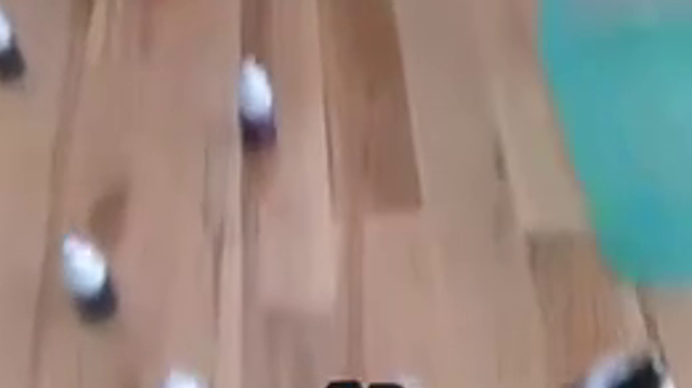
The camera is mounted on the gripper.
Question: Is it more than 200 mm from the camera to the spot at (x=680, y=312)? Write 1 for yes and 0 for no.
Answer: 1

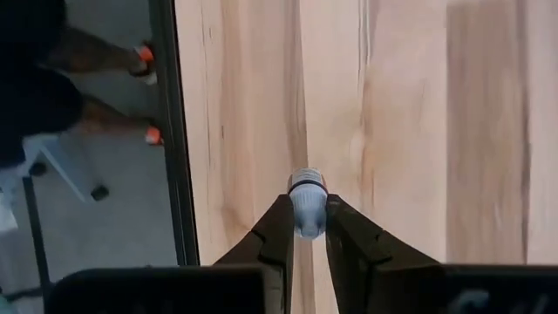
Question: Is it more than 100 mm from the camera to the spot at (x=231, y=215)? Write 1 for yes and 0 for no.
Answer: 1

